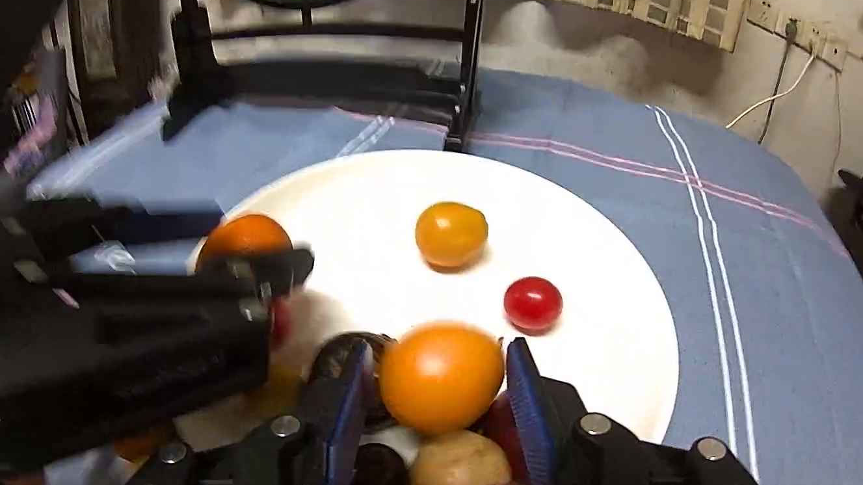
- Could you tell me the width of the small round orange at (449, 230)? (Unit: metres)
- About 0.040 m.
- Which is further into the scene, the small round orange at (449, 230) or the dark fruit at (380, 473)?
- The more distant is the small round orange.
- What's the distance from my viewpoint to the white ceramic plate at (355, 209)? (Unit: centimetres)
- Maybe 26.0 cm.
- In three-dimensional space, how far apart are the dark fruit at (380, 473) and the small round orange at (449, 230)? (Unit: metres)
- Around 0.132 m, point to point.
